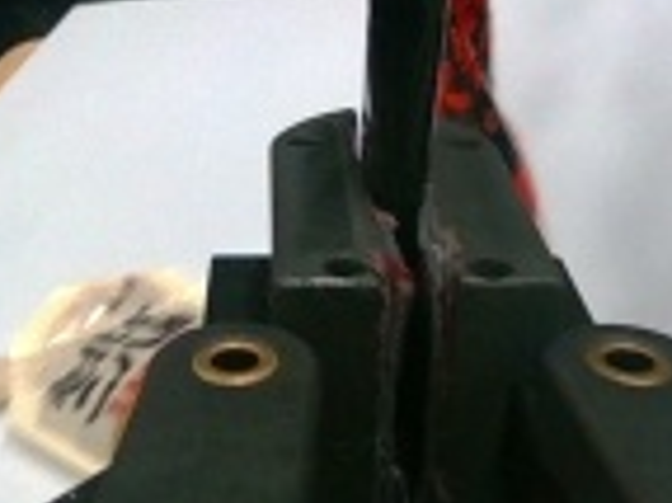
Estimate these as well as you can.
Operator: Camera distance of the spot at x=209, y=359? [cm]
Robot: 7.5 cm
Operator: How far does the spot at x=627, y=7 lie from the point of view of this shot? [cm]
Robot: 54.3 cm
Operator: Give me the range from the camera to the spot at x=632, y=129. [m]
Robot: 0.462 m
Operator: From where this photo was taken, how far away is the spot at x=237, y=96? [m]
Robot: 0.560 m
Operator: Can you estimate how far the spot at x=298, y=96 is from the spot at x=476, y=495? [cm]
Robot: 47.2 cm
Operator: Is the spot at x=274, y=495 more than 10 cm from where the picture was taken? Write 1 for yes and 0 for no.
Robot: 0
